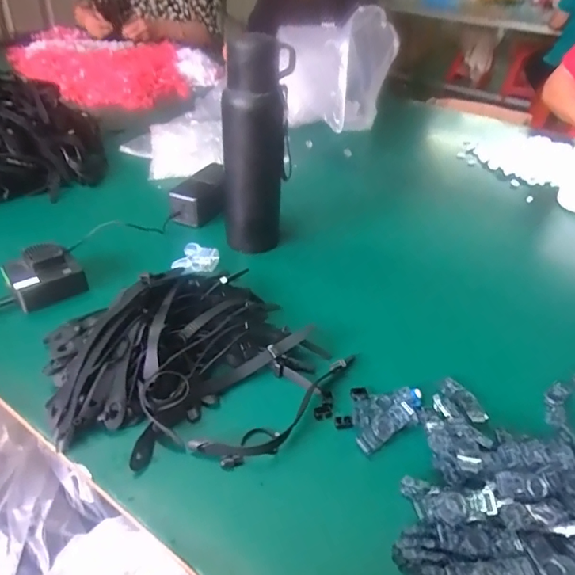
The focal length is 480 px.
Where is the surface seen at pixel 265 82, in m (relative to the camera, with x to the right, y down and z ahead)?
(-0.025, -0.234, 0.553)

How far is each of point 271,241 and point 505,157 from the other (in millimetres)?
601

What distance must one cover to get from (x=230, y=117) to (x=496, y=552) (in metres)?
0.516

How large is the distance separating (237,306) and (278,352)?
73mm

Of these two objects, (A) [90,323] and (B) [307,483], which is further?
(A) [90,323]

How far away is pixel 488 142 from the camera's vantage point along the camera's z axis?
1.064 meters

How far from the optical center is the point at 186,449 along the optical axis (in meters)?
0.424

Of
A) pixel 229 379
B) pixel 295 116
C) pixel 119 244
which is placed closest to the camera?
pixel 229 379

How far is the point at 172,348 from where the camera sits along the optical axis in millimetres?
488

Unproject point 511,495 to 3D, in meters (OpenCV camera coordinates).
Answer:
(0.175, 0.162, 0.378)

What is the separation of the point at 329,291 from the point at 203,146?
38.8 cm

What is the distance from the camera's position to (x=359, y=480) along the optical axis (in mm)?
419

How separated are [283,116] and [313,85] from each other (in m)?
0.471

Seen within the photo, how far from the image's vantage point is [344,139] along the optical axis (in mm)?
1004

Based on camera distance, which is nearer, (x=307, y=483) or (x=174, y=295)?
(x=307, y=483)

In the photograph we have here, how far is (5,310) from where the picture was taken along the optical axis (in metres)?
0.563

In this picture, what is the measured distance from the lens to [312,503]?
41.5cm

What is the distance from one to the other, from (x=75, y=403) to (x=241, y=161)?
1.184 feet

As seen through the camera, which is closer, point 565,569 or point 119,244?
point 565,569

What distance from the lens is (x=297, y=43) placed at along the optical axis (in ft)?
2.979

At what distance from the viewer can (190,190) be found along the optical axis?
29.38 inches

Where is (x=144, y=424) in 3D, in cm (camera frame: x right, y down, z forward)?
(-13.0, 12.5, 44.1)

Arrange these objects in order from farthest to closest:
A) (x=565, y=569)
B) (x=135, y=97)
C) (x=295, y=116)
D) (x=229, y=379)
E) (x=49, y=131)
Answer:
(x=135, y=97), (x=295, y=116), (x=49, y=131), (x=229, y=379), (x=565, y=569)
